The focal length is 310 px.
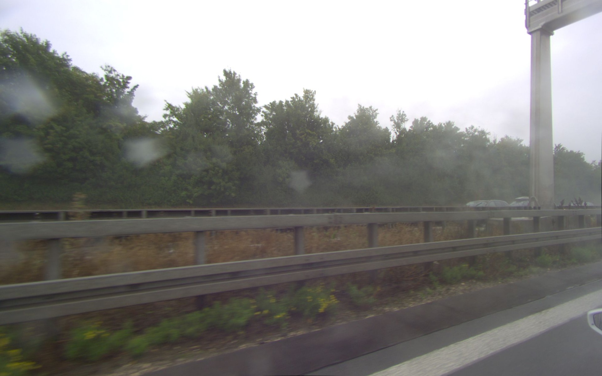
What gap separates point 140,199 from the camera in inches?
991

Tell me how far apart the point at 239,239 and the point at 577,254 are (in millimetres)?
8156

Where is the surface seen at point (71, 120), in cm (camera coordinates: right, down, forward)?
(-1722, -500, 2295)

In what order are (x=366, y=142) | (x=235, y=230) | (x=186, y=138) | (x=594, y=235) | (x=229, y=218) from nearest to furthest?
(x=229, y=218)
(x=235, y=230)
(x=594, y=235)
(x=186, y=138)
(x=366, y=142)

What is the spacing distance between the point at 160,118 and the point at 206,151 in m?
6.53

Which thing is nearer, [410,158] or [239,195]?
[239,195]

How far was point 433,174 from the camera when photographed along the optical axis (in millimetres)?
44413

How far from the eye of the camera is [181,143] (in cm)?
2780

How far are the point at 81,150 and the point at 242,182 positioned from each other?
12839mm

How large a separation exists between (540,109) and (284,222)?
37.6 ft

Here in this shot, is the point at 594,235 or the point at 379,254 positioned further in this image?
the point at 594,235

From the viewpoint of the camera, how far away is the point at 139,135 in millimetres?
27907

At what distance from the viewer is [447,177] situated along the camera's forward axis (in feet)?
147

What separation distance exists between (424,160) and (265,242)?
43.4 meters

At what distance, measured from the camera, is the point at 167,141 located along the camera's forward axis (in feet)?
89.4

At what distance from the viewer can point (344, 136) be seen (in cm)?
3842

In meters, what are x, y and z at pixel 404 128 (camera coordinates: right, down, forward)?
(16.01, -9.41, 49.00)

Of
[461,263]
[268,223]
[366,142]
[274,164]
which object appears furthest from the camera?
[366,142]

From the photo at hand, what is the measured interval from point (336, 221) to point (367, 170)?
3669 cm

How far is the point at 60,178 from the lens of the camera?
884 inches

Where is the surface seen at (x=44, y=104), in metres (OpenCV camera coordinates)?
(-18.78, -6.02, 22.43)

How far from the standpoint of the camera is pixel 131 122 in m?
29.2

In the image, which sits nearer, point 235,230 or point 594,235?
point 235,230
